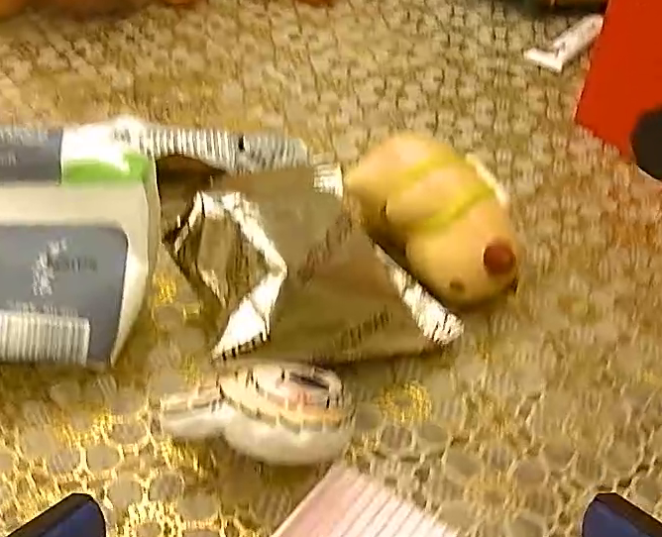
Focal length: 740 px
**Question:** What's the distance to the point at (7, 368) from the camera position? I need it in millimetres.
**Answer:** 242 millimetres

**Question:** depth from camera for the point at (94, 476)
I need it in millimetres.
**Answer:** 214 millimetres

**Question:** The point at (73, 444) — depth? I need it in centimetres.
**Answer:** 22.3 centimetres

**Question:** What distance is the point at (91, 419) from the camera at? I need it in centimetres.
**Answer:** 23.1 centimetres

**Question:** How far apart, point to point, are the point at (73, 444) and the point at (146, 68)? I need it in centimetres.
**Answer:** 27.1 centimetres

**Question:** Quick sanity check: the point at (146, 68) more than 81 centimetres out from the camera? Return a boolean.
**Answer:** False

